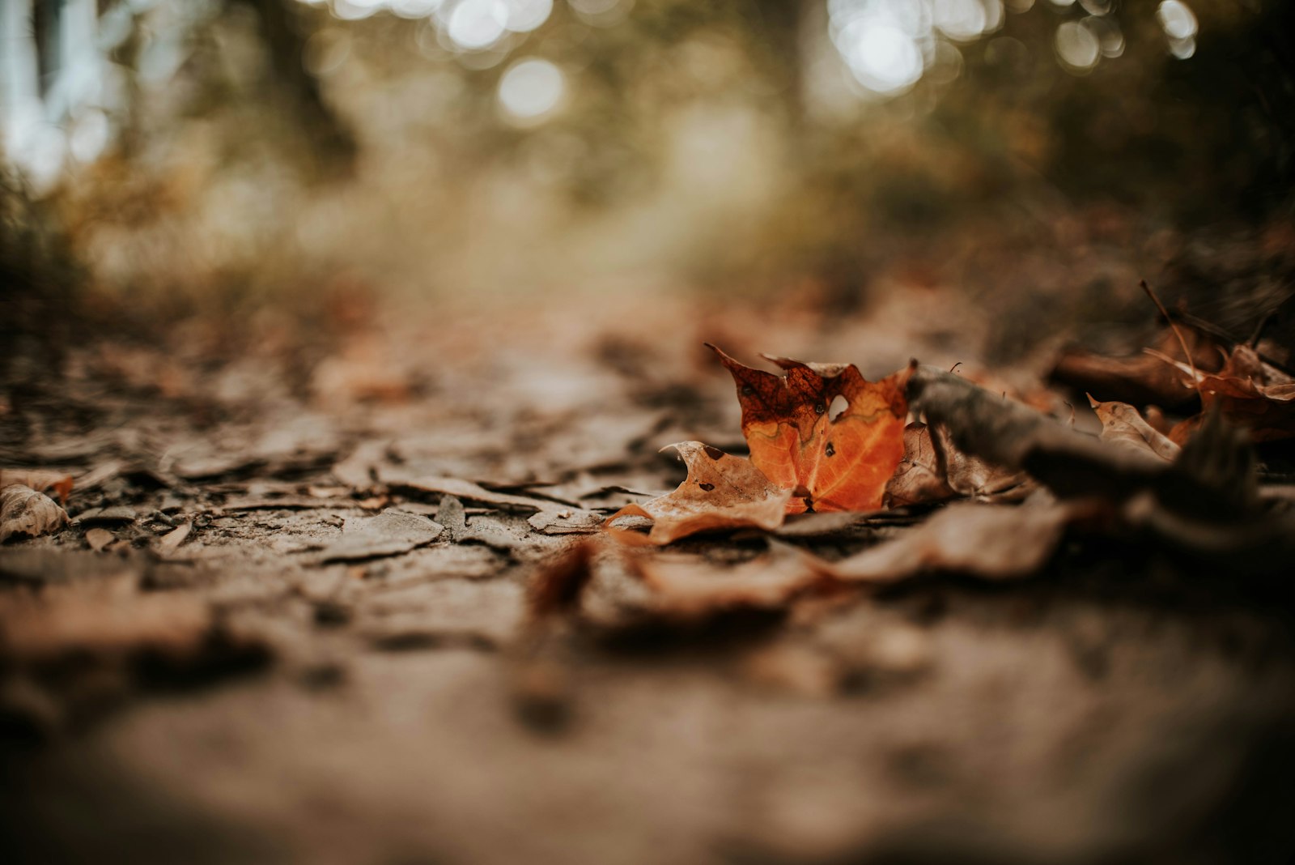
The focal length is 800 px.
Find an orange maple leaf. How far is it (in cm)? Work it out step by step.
Position in the image: (822, 432)
Opposite edges: (706, 343), (895, 467)
Apparent span = √((895 − 706)² + (467 − 343)²) = 226 px
Physical span ≈ 7.5 cm
Depth = focal length × physical span ÷ apparent span = 800 × 7.5 ÷ 226 = 26.5 cm
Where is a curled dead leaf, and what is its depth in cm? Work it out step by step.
Position in the image: (966, 544)
Opposite edges: (832, 570), (1070, 521)
Apparent span = √((1070 − 832)² + (570 − 521)²) = 243 px
Physical span ≈ 6.0 cm
Depth = focal length × physical span ÷ apparent span = 800 × 6.0 ÷ 243 = 19.8 cm
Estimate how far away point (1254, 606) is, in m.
0.174
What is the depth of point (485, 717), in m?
0.168
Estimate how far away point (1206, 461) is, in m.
0.194
